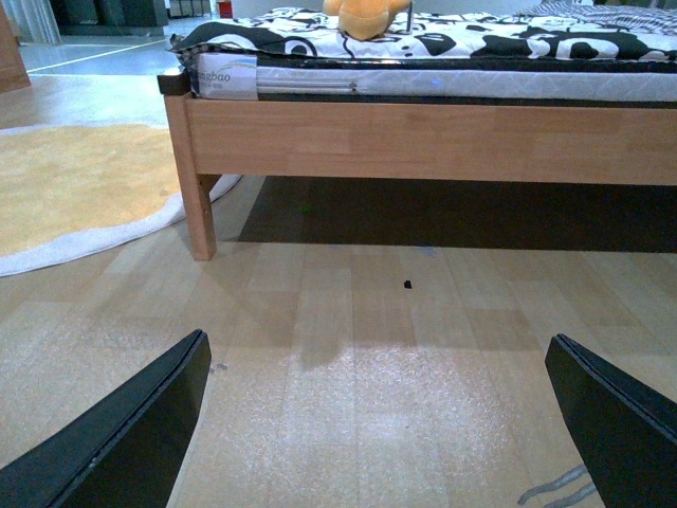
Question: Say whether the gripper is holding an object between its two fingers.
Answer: No, it's empty.

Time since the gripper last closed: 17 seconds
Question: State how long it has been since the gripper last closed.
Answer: It has been 17 seconds since the gripper last closed.

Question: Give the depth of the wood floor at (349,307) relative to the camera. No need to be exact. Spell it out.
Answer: Nine hundred forty-eight millimetres

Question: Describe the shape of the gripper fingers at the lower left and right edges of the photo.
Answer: Tapered, pointed wedges

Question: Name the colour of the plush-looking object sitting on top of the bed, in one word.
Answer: Orange

